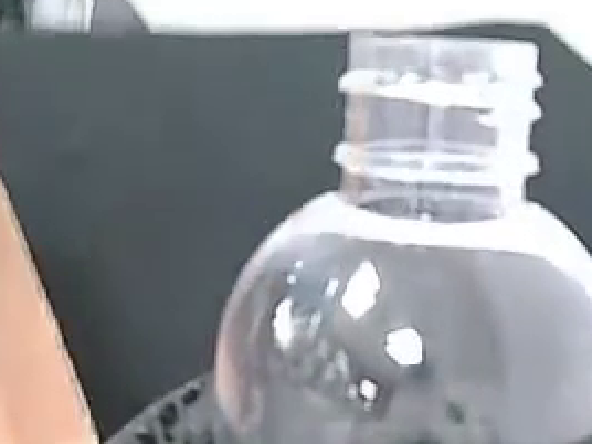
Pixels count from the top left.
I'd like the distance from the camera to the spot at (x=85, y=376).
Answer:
30.0 cm
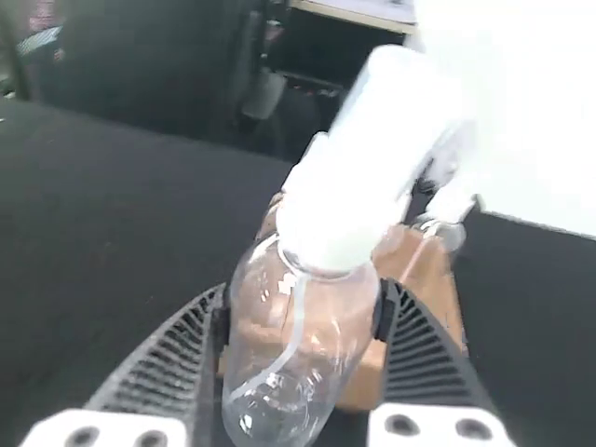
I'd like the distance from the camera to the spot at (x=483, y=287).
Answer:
39.0 cm
